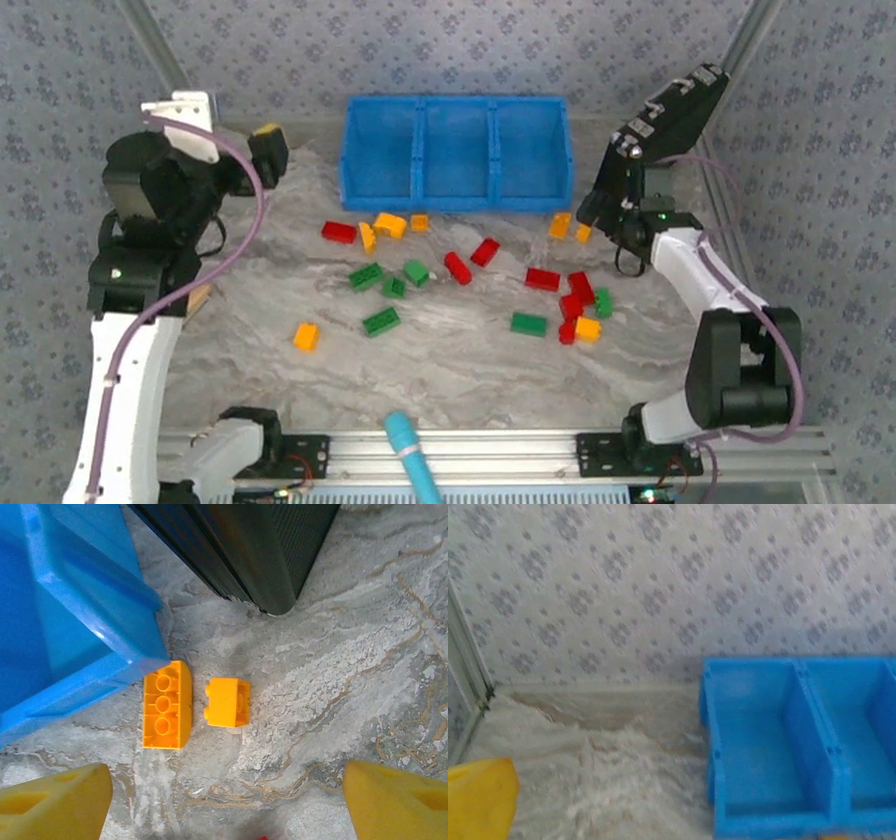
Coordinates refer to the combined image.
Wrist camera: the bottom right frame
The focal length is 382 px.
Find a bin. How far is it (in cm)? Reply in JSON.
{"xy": [773, 822], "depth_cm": 45.1}
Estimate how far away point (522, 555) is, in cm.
54.5
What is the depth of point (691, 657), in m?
0.695
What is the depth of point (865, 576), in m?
0.620
